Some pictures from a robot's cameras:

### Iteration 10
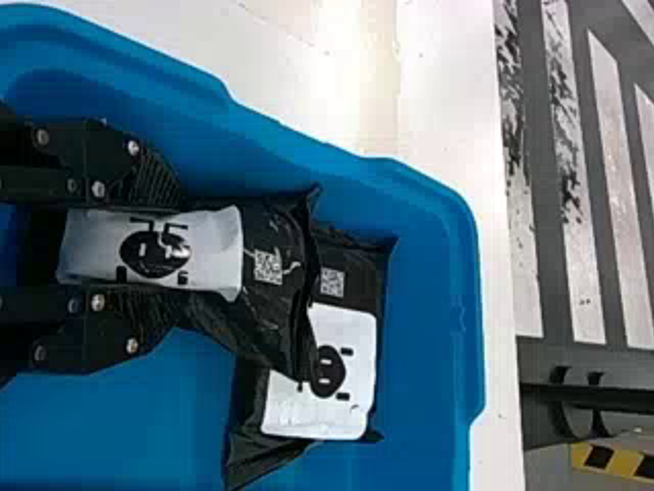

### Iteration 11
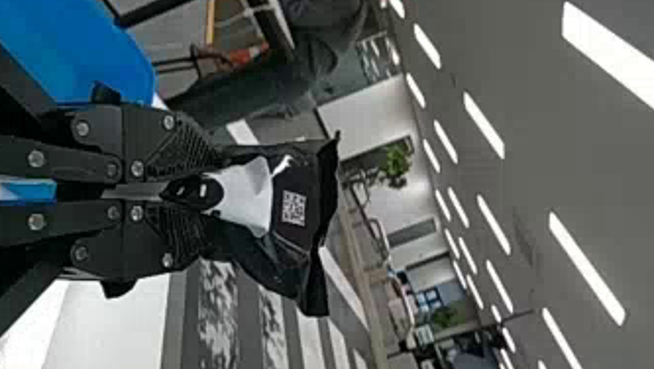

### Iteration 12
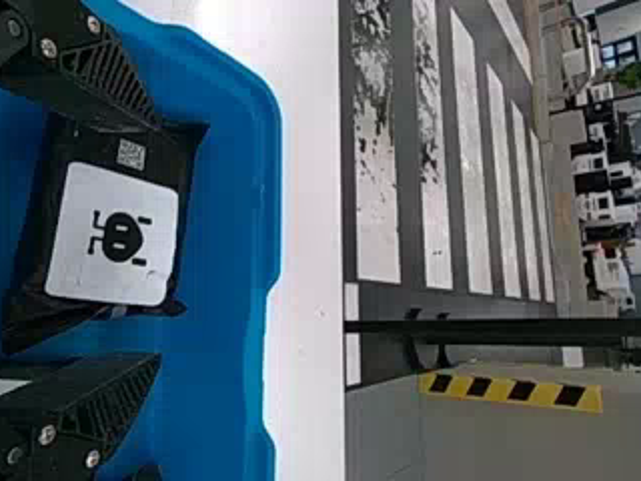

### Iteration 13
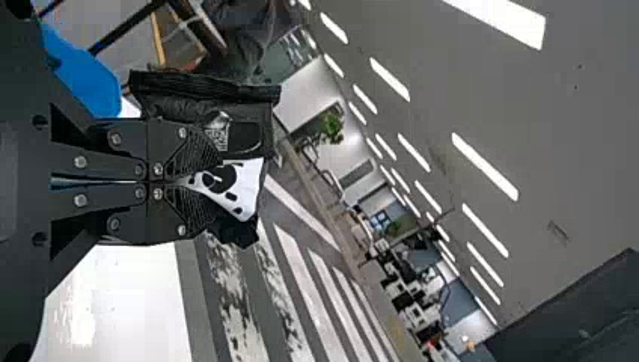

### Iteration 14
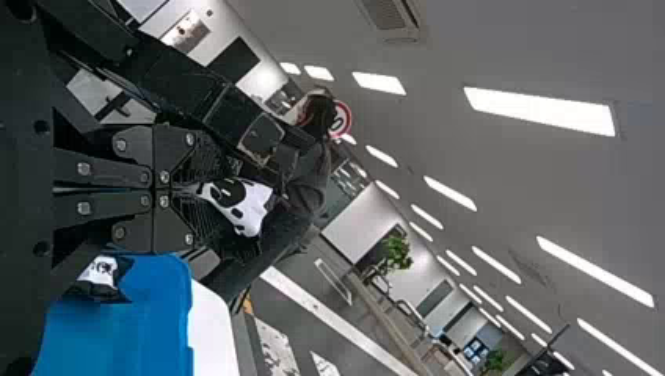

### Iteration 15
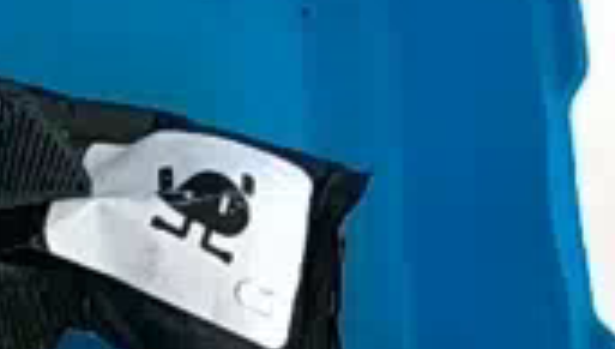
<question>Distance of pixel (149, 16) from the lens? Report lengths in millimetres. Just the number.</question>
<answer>243</answer>
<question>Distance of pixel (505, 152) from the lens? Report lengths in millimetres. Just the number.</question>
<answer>261</answer>
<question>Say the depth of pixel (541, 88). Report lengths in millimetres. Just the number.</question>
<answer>256</answer>
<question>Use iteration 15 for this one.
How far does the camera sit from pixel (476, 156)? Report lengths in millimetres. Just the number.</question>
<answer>269</answer>
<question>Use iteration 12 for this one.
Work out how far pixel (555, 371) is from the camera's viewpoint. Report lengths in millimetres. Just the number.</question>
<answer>2200</answer>
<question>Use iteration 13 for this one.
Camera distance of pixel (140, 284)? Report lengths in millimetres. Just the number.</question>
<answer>488</answer>
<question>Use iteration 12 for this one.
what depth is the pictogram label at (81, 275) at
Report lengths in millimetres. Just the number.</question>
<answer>200</answer>
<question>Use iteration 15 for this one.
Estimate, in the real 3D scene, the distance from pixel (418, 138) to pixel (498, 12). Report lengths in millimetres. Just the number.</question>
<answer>51</answer>
